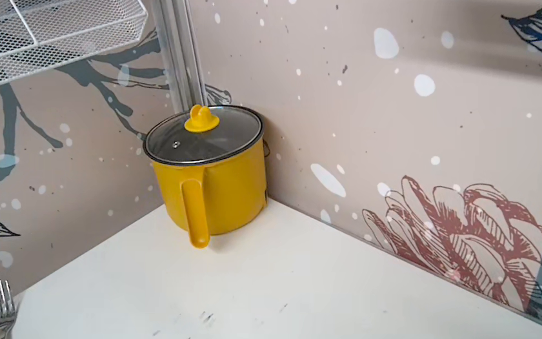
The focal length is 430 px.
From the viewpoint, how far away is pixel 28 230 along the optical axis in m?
0.62

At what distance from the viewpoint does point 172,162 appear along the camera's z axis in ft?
1.84

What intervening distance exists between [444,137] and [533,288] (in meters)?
0.18

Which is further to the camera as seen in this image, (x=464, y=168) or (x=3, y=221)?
(x=3, y=221)

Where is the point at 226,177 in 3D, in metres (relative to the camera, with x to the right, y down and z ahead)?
(-0.058, 0.011, 0.574)

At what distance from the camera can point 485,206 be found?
48.6cm

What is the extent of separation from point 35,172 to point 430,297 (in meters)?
0.55

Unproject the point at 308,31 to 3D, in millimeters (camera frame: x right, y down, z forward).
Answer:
(46, -160, 560)

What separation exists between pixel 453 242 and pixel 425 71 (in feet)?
0.64

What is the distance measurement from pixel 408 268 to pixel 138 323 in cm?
33.4

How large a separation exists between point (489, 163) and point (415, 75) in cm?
11.7

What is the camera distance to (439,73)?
46.8 cm

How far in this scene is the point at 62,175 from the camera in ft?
2.11

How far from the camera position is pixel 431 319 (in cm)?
47.0

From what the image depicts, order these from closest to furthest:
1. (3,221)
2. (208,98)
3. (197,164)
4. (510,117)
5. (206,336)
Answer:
(510,117) < (206,336) < (197,164) < (3,221) < (208,98)

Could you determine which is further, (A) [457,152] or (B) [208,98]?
(B) [208,98]

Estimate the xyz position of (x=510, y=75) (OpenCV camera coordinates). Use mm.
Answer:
(227, -81, 422)

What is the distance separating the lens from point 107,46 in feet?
1.81

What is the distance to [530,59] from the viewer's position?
406 mm

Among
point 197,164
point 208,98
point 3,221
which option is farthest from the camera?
point 208,98

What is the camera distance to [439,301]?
0.49m

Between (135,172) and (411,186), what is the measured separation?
446 mm
